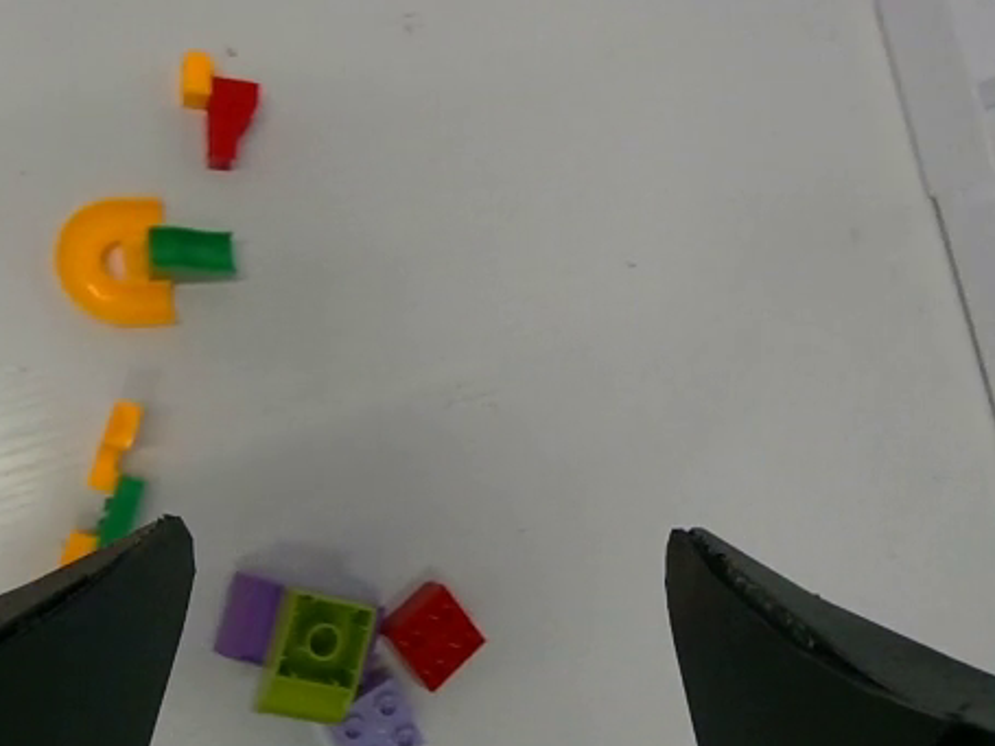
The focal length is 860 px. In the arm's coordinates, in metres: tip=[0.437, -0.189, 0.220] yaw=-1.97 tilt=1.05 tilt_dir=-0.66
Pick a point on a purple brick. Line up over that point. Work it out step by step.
Purple brick: at (379, 733)
Spot straight below the gripper: (231, 536)
Offset right in the image ≈ 0.057 m
Offset up in the image ≈ -0.077 m
Image right, in the arm's axes = (cos(yaw), sin(yaw)) = (cos(-1.97), sin(-1.97)) = (-0.389, -0.921)
Image up, in the arm's axes = (-sin(yaw), cos(yaw)) = (0.921, -0.389)
Move = offset right * image right + offset up * image up = 0.057 * (-0.389, -0.921) + (-0.077) * (0.921, -0.389) = (-0.093, -0.023) m
New position = tip + move = (0.437, -0.189) + (-0.093, -0.023) = (0.344, -0.212) m
Length of the move = sqrt((-0.093)^2 + (-0.023)^2) = 0.096 m
Already lined up (within 0.02 m)? 0.096 >= 0.02, so no
